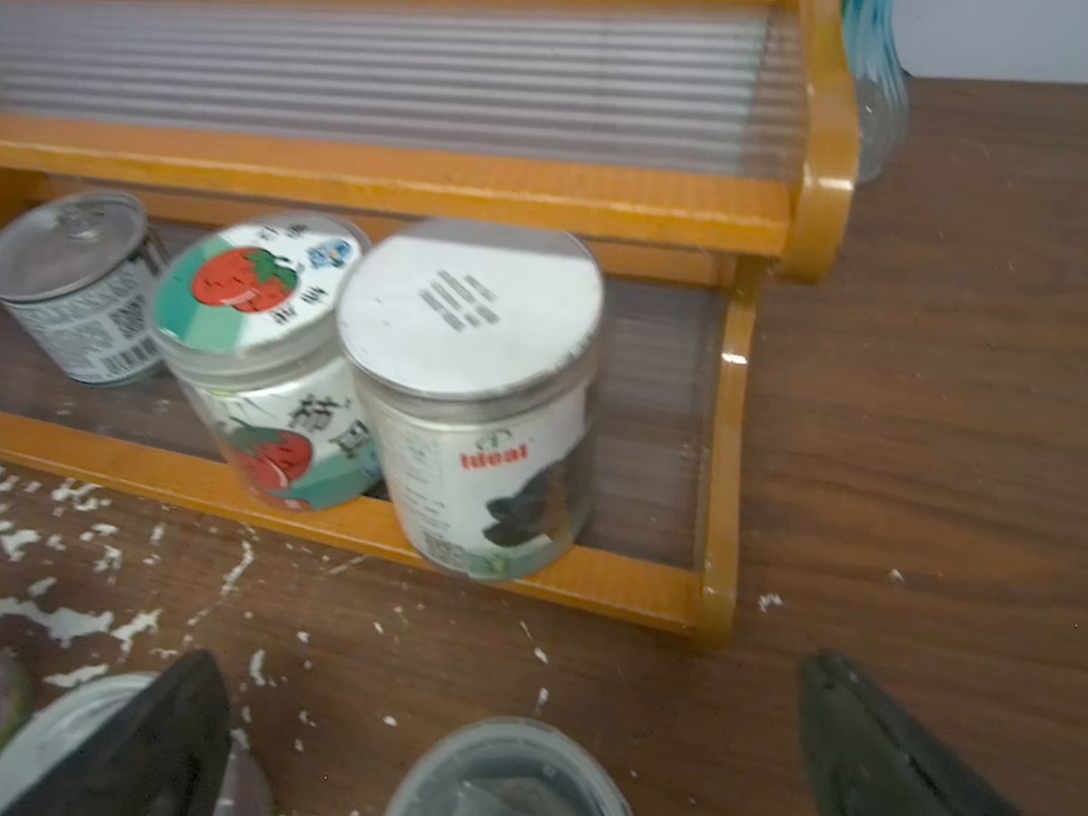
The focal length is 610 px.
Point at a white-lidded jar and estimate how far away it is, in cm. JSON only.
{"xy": [473, 303], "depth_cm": 18.7}
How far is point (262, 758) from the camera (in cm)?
22.2
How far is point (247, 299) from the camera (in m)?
0.22
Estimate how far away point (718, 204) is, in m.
0.15
